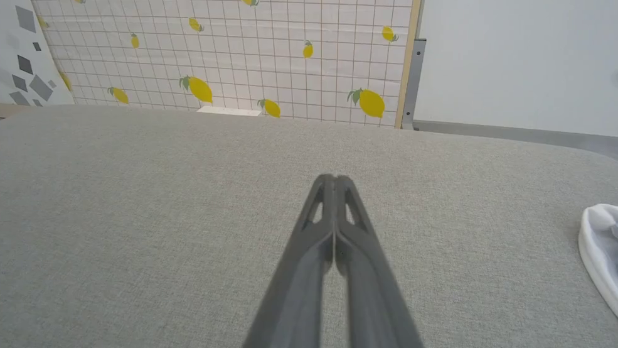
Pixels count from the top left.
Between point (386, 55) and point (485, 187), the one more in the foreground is point (485, 187).
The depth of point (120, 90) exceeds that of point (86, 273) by 34.8 in.
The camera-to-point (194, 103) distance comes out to 43.4 in.
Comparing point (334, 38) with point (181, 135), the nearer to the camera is point (181, 135).
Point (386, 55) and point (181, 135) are 25.7 in apart.
